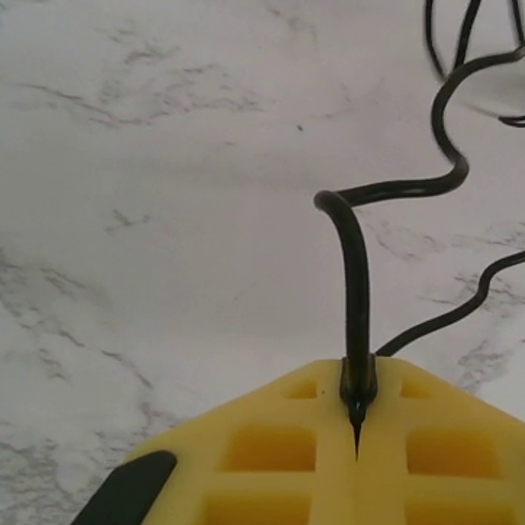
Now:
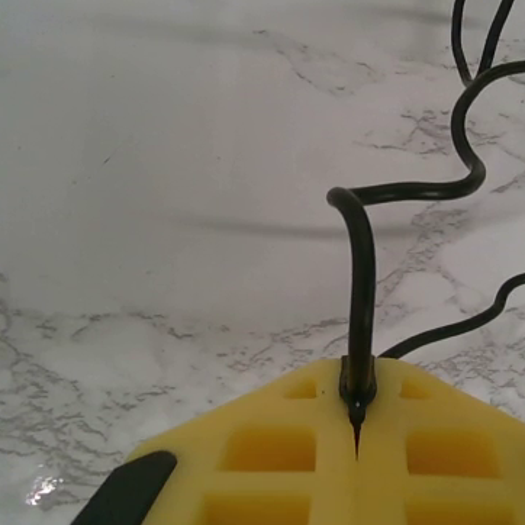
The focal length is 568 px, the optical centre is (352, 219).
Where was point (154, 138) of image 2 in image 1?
[271, 285]
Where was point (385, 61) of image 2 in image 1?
[444, 236]
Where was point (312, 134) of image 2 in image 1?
[387, 288]
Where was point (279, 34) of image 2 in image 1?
[368, 212]
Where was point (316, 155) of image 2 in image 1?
[390, 305]
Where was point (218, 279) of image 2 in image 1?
hidden
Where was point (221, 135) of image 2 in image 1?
[320, 285]
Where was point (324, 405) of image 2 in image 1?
on the gripper
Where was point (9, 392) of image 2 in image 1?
hidden
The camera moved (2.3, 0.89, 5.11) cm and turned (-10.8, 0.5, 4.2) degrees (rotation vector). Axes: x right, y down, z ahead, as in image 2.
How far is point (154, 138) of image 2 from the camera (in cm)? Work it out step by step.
Match in image 1: (271, 285)
Lens distortion: small
With the camera's turn undone = (271, 285) rotated by (10.8, -0.5, -4.2) degrees = (267, 184)
Disparity in x = 267 − 154 = 113 px
Pixels from centre = 267 − 352 = -85 px
Depth = (focal length × move right − pixels from centre × move ahead) ÷ disparity = (568 × 2.3 − (-85) × 5.11) ÷ 113 = (1306.4 − (-434.35)) ÷ 113 = 1740.75 ÷ 113 = 15.4 cm
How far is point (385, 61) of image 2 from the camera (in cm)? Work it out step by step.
Match in image 1: (444, 236)
Lens distortion: small
With the camera's turn undone = (444, 236) rotated by (10.8, -0.5, -4.2) degrees = (437, 122)
Disparity in y = 122 − 61 = 61 px
Pixels from centre = 122 − 219 = -97 px
Depth = (focal length × move down − pixels from centre × move ahead) ÷ disparity = (568 × 0.89 − (-97) × 5.11) ÷ 61 = (505.52 − (-495.67)) ÷ 61 = 1001.19 ÷ 61 = 16.4 cm
